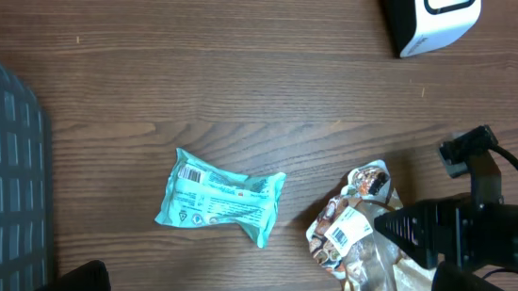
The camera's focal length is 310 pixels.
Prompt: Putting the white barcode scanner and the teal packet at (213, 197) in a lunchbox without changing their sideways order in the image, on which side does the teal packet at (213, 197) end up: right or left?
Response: left

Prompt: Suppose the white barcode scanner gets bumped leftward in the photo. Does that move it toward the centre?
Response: yes

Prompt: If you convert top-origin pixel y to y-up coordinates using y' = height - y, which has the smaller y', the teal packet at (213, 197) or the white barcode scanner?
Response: the teal packet

